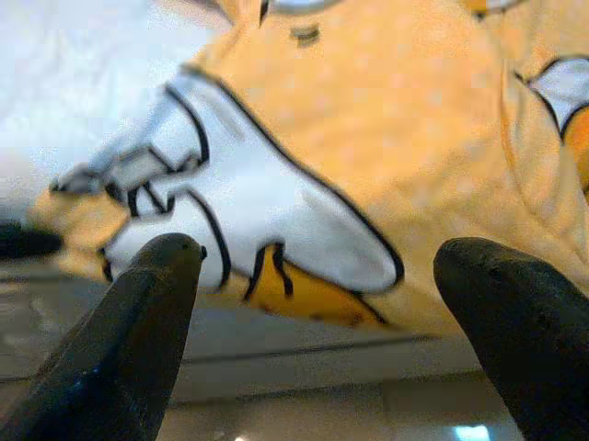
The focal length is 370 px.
Question: How far is point (490, 90) away from point (189, 239), in cm? Just the number.
Answer: 24.0

Question: How far do you reckon point (89, 86) is from point (456, 226), in cm? Just the number.
Answer: 33.4

Question: Given point (169, 103) and point (189, 239), return the one farther from the camera.
Answer: point (169, 103)

Question: Could you tell me how far apart point (113, 47) and point (481, 87) really are, in cm? Just the number.
Answer: 34.3

Question: Seen from the camera, which is farther off, point (490, 90) or point (113, 47)?
Answer: point (113, 47)

Question: whats closer to the camera point (89, 86) or point (481, 87)
Answer: point (481, 87)

Question: What distance separates point (456, 226) from the camera, in cm? Just the number.
Answer: 25.0

